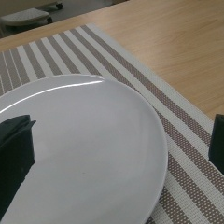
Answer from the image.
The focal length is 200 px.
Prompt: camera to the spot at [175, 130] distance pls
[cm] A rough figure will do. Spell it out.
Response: Twenty centimetres.

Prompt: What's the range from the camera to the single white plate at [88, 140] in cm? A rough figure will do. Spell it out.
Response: Nineteen centimetres.

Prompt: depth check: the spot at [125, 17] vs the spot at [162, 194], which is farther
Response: The spot at [125, 17].

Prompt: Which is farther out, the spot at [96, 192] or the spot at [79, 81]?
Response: The spot at [79, 81].

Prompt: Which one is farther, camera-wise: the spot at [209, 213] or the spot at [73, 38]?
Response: The spot at [73, 38].

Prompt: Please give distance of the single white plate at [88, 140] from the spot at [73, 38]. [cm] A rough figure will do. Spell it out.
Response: Twenty-three centimetres.

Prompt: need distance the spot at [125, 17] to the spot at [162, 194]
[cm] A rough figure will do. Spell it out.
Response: Thirty-four centimetres.

